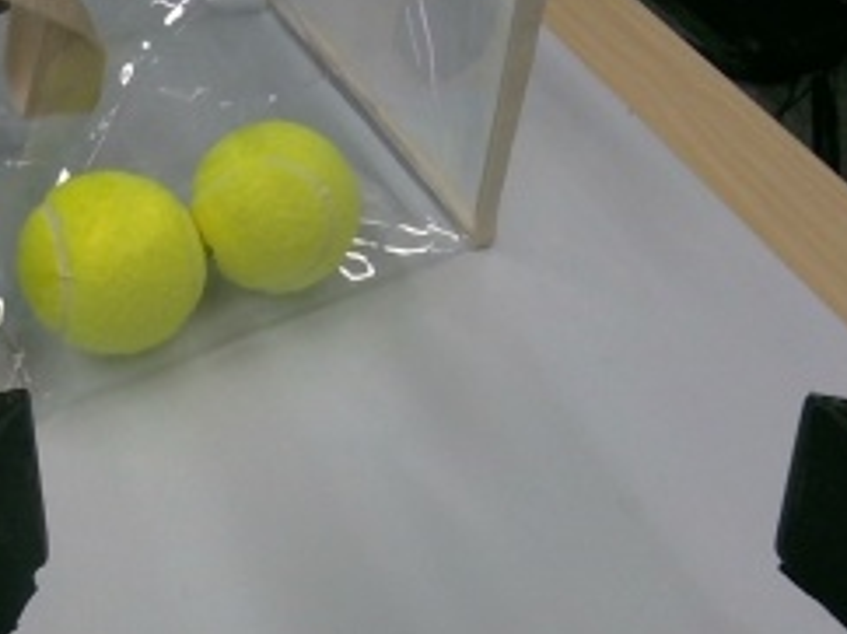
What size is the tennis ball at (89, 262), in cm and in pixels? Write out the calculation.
Actual size ≈ 6.4 cm
Opposite edges: (19, 262), (204, 262)
Size in the image = 204 − 19 = 185 px
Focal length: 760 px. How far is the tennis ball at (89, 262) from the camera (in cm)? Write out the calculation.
Depth = focal length × actual size ÷ size in the image = 760 × 6.4 ÷ 185 = 26.3 cm
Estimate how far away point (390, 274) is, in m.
0.331
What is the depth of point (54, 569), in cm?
25.6
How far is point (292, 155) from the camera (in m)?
0.274
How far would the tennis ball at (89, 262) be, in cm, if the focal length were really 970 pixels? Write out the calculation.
Depth = focal length × actual size ÷ size in the image = 970 × 6.4 ÷ 185 = 33.6 cm
